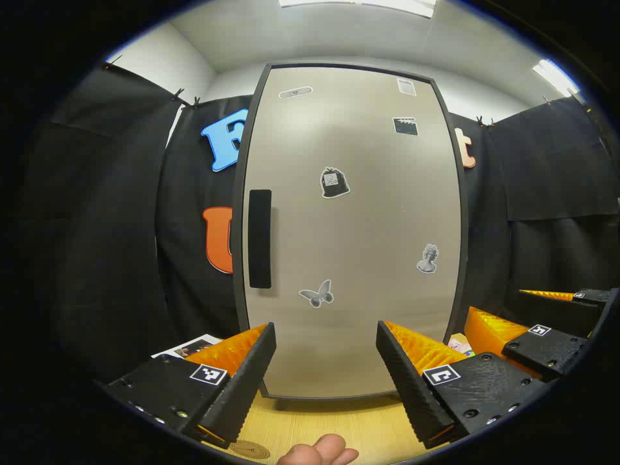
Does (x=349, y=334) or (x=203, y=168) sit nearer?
(x=349, y=334)

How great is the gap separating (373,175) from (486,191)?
2.716 ft

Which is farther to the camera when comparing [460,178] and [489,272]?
[489,272]

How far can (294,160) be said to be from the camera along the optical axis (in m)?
0.292

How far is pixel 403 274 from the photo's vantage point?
0.284m

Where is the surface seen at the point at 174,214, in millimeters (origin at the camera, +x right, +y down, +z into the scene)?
(-589, -87, 753)

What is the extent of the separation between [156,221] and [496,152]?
1635mm

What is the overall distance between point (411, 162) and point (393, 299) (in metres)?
0.251

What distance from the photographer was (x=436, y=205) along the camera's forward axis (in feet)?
0.926

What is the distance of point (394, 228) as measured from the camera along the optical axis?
0.285 m

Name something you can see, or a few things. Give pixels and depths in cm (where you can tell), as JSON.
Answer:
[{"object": "pale door", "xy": [350, 232], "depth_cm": 28.8}, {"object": "round brown coaster", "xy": [248, 449]}, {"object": "light wooden table", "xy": [334, 423]}]

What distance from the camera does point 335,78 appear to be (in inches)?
11.68

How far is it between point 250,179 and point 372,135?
208 mm

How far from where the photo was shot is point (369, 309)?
0.285 meters

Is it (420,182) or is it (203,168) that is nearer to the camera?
(420,182)

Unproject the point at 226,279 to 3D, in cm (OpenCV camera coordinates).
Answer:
(-34.0, 21.1, 76.5)

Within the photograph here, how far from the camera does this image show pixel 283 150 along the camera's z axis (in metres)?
0.293

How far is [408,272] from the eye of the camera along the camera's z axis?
28.4cm
